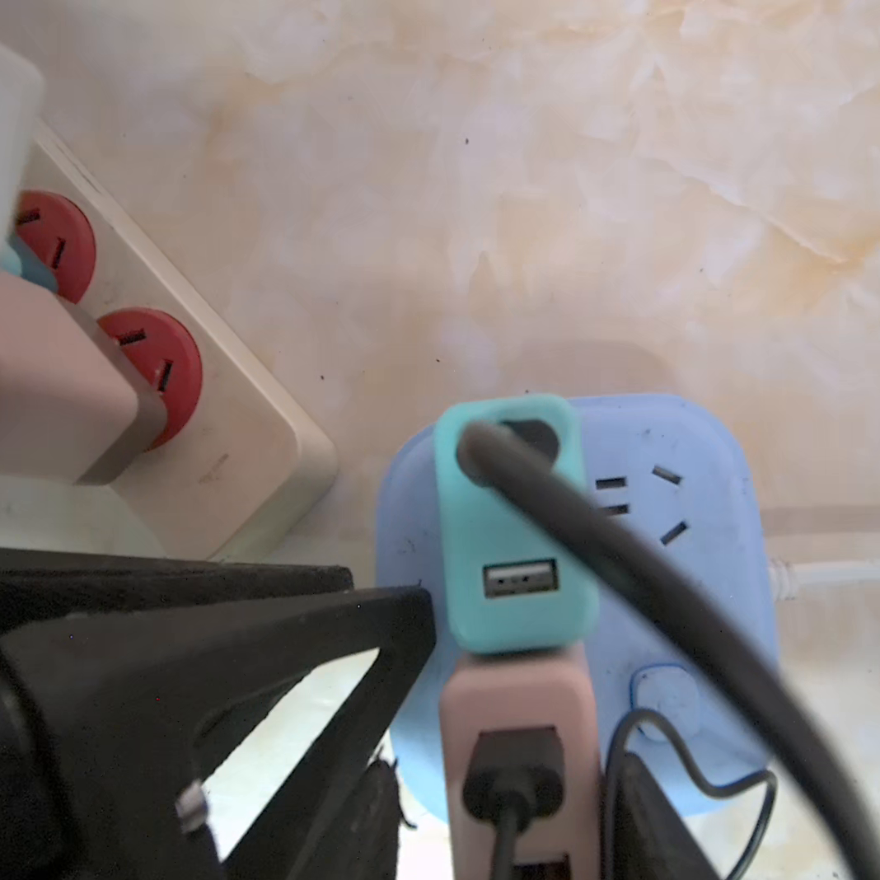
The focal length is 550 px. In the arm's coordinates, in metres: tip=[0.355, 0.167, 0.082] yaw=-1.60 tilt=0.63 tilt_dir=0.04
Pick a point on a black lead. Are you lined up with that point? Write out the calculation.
Black lead: at (502, 872)
Spot straight below the gripper: (505, 792)
Gap right in the image ~ 0.001 m
Gap up in the image ~ -0.002 m
Image right, in the arm's axes = (cos(yaw), sin(yaw)) = (cos(-1.60), sin(-1.60)) = (-0.029, -1.000)
Image up, in the arm's axes = (-sin(yaw), cos(yaw)) = (1.000, -0.029)
Move = gap right * image right + gap up * image up = 0.001 * (-0.029, -1.000) + (-0.002) * (1.000, -0.029) = (-0.002, -0.001) m
New position = tip + move = (0.355, 0.167) + (-0.002, -0.001) = (0.353, 0.166) m
Distance to move = sqrt((-0.002)**2 + (-0.001)**2) = 0.002 m
Lined up (within 0.02 m)? 0.002 < 0.02, so yes
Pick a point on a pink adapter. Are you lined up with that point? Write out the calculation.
Pink adapter: at (521, 692)
Spot straight below the gripper: (505, 792)
Gap right in the image ~ 0.004 m
Gap up in the image ~ 0.017 m
Image right, in the arm's axes = (cos(yaw), sin(yaw)) = (cos(-1.60), sin(-1.60)) = (-0.029, -1.000)
Image up, in the arm's axes = (-sin(yaw), cos(yaw)) = (1.000, -0.029)
Move = gap right * image right + gap up * image up = 0.004 * (-0.029, -1.000) + 0.017 * (1.000, -0.029) = (0.017, -0.004) m
New position = tip + move = (0.355, 0.167) + (0.017, -0.004) = (0.372, 0.163) m
Distance to move = sqrt(0.017**2 + (-0.004)**2) = 0.017 m
Lined up (within 0.02 m)? 0.017 < 0.02, so yes
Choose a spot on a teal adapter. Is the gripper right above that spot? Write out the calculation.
Teal adapter: at (468, 531)
Spot straight below the gripper: (505, 792)
Gap right in the image ~ -0.006 m
Gap up in the image ~ 0.042 m
Image right, in the arm's axes = (cos(yaw), sin(yaw)) = (cos(-1.60), sin(-1.60)) = (-0.029, -1.000)
Image up, in the arm's axes = (-sin(yaw), cos(yaw)) = (1.000, -0.029)
Move = gap right * image right + gap up * image up = -0.006 * (-0.029, -1.000) + 0.042 * (1.000, -0.029) = (0.042, 0.005) m
New position = tip + move = (0.355, 0.167) + (0.042, 0.005) = (0.397, 0.172) m
Distance to move = sqrt(0.042**2 + 0.005**2) = 0.042 m
Lined up (within 0.02 m)? 0.042 >= 0.02, so no
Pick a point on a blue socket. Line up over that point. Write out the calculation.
Blue socket: at (725, 546)
Spot straight below the gripper: (505, 792)
Gap right in the image ~ 0.053 m
Gap up in the image ~ 0.042 m
Image right, in the arm's axes = (cos(yaw), sin(yaw)) = (cos(-1.60), sin(-1.60)) = (-0.029, -1.000)
Image up, in the arm's axes = (-sin(yaw), cos(yaw)) = (1.000, -0.029)
Move = gap right * image right + gap up * image up = 0.053 * (-0.029, -1.000) + 0.042 * (1.000, -0.029) = (0.040, -0.054) m
New position = tip + move = (0.355, 0.167) + (0.040, -0.054) = (0.395, 0.113) m
Distance to move = sqrt(0.040**2 + (-0.054)**2) = 0.067 m
Already lined up (within 0.02 m)? 0.067 >= 0.02, so no
